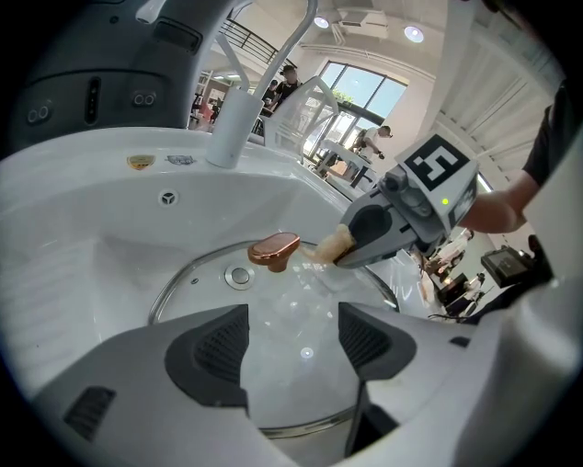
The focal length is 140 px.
(1) I'd like to know how much farther the spot at column 264, row 158 is than the spot at column 253, row 190 from where the camera is. In cm, please.
Solution: Approximately 5.8 centimetres.
(2) I want the one farther from the camera, the spot at column 398, row 261 or the tall white tap at column 239, row 110.
Solution: The spot at column 398, row 261.
(3) Using depth, how far is the spot at column 352, row 138 from the tall white tap at column 239, row 110? In cm, please.
Solution: Approximately 523.9 centimetres.
(4) Is the spot at column 280, row 358 located more distant from the camera compared to the spot at column 234, row 313? Answer yes or no.
Solution: Yes.
